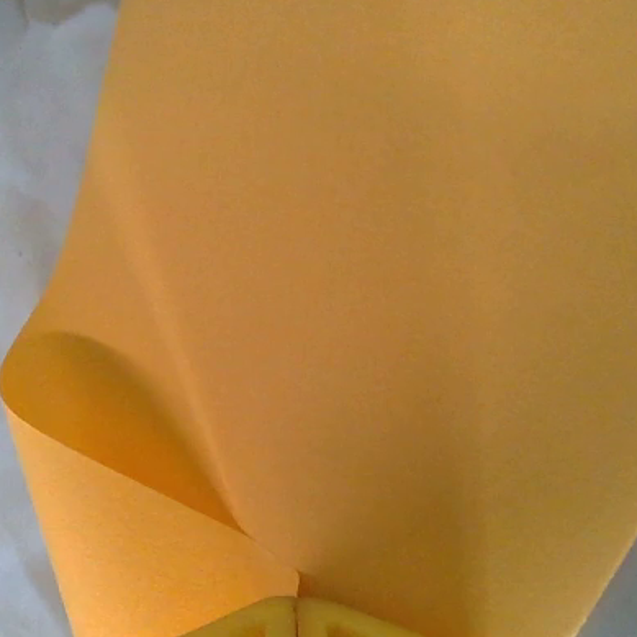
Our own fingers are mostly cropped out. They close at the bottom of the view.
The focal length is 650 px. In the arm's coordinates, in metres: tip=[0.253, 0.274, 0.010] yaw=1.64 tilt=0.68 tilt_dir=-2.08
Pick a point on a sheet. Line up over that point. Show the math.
Sheet: at (459, 300)
Going straight down, the gripper lands at: (302, 629)
Gap right in the image ≈ 0.022 m
Gap up in the image ≈ 0.048 m
Image right, in the arm's axes = (cos(yaw), sin(yaw)) = (cos(1.64), sin(1.64)) = (-0.069, 0.998)
Image up, in the arm's axes = (-sin(yaw), cos(yaw)) = (-0.998, -0.069)
Move = gap right × image right + gap up × image up = 0.022 × (-0.069, 0.998) + 0.048 × (-0.998, -0.069) = (-0.049, 0.019) m
New position = tip + move = (0.253, 0.274) + (-0.049, 0.019) = (0.204, 0.293) m
Length of the move = √((-0.049)² + 0.019²) = 0.053 m
Already lined up (within 0.02 m)? 0.053 ≥ 0.02, so no
